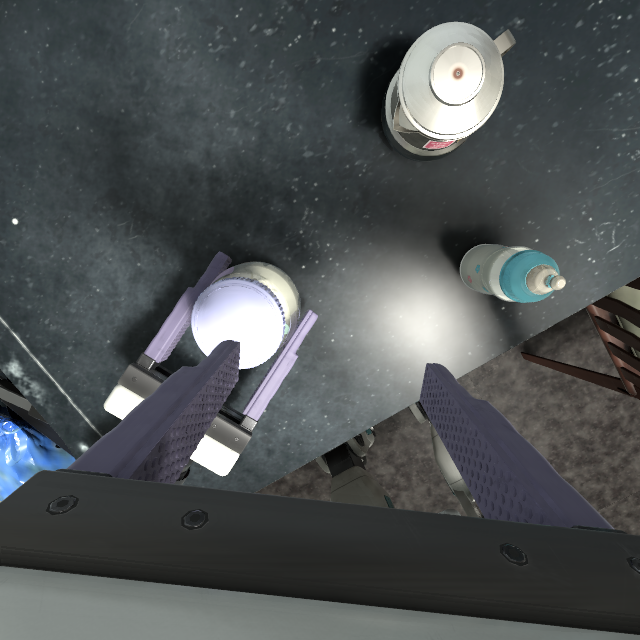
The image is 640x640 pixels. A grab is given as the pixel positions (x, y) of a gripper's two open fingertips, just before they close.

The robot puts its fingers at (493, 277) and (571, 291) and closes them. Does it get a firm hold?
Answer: Yes

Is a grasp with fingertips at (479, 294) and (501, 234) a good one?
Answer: No

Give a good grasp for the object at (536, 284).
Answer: [[522, 311], [544, 243]]

